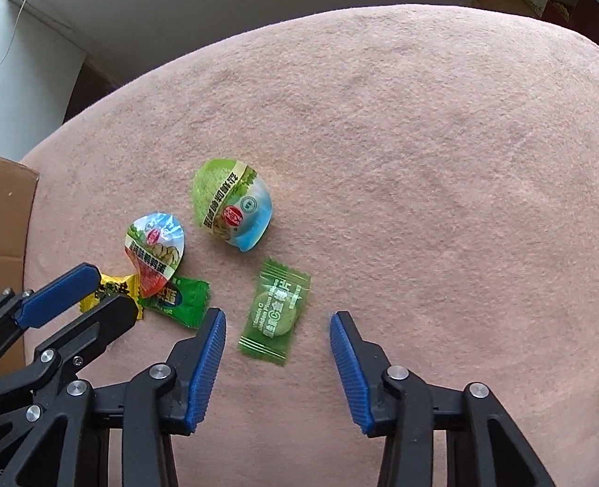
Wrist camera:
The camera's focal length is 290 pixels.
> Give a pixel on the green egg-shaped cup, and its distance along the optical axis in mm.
(x=234, y=207), 122 millimetres
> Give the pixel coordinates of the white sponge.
no white sponge in view
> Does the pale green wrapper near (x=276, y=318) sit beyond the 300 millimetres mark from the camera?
no
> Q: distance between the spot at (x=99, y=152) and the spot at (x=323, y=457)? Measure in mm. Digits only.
256
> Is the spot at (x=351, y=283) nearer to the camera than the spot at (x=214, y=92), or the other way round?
spot at (x=351, y=283)
